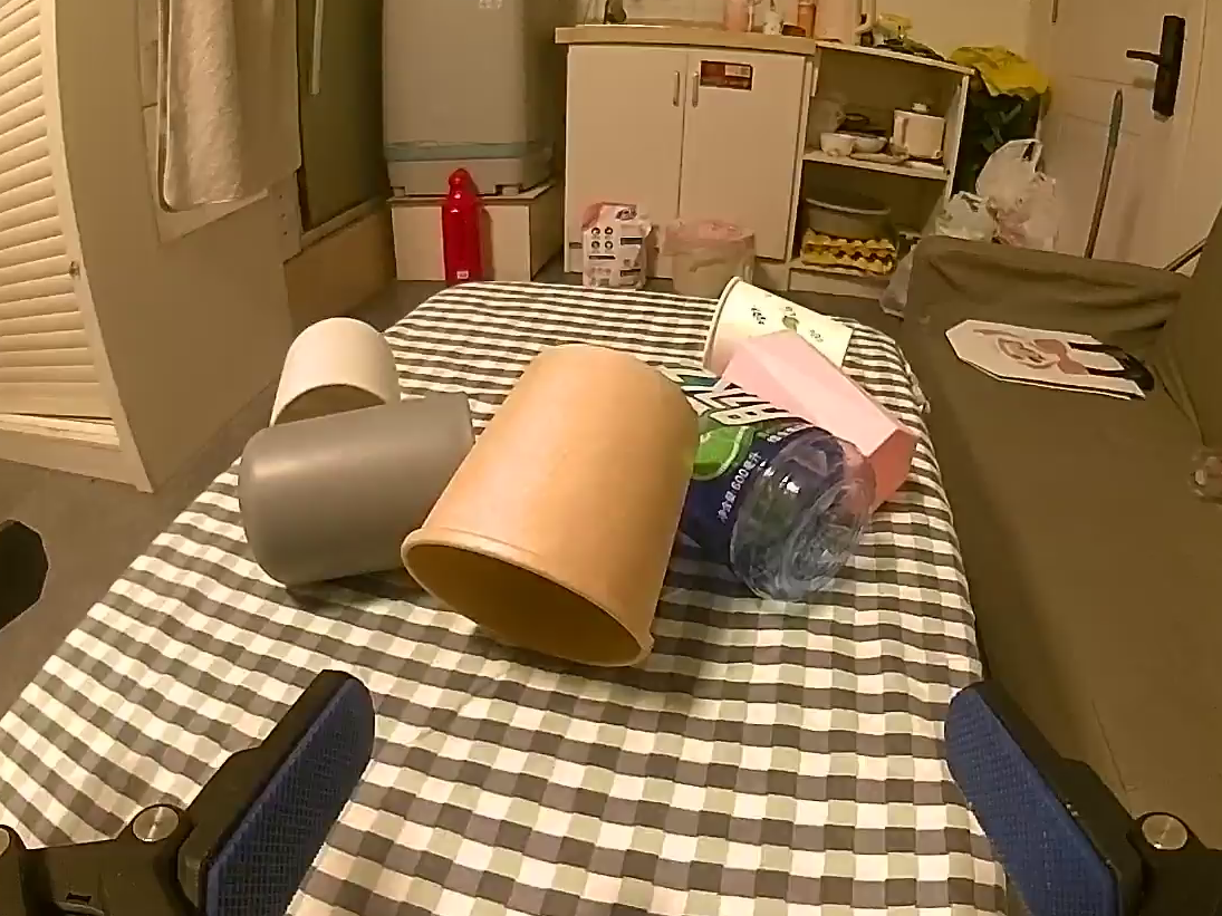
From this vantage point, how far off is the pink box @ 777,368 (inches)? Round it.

14 inches

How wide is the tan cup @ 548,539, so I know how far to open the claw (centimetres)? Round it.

8 centimetres

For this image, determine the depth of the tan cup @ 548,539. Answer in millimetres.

192 millimetres

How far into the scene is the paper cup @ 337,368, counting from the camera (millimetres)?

300 millimetres

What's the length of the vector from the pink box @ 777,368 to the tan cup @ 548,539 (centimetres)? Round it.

19 centimetres

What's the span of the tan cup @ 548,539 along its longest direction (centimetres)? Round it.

11 centimetres

